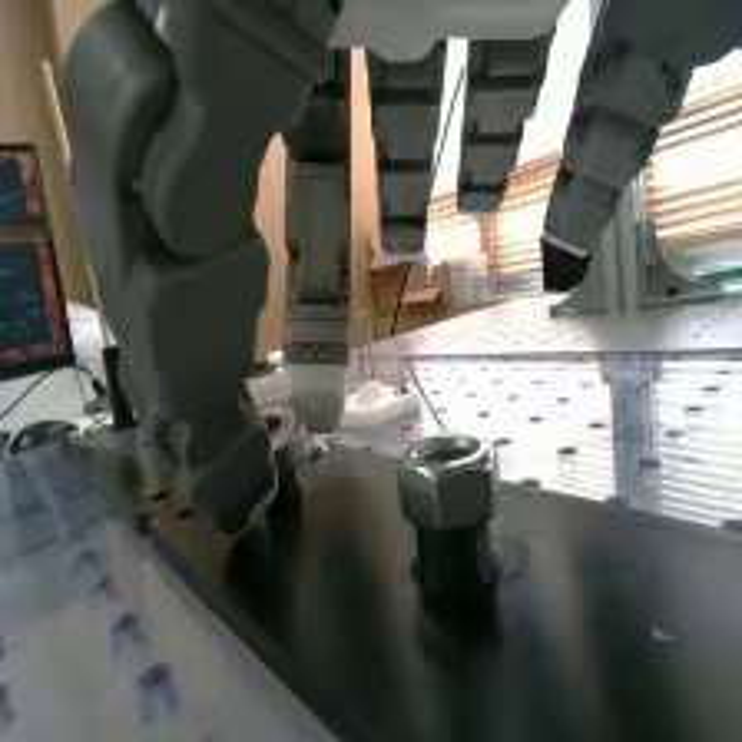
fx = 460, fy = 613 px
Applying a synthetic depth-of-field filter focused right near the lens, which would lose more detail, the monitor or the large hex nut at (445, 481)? the monitor
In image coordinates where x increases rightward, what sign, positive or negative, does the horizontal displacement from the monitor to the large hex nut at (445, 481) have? positive
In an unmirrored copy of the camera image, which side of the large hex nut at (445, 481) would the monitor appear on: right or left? left
